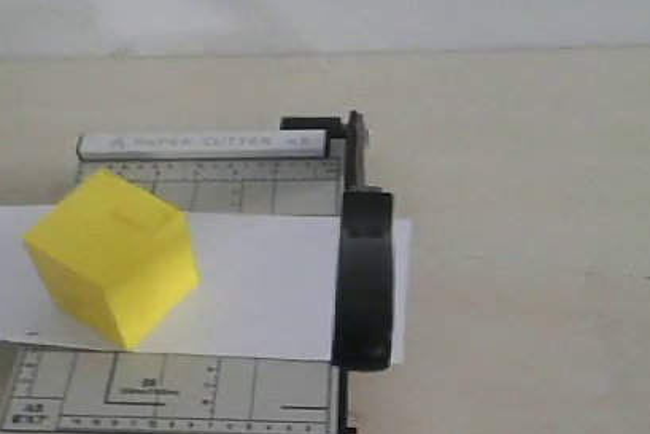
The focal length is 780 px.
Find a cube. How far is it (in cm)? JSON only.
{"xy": [113, 255], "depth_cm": 38.8}
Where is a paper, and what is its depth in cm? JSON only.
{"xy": [261, 302], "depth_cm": 43.7}
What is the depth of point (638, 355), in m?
0.442
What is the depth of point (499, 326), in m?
0.461
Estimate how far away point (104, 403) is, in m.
0.410
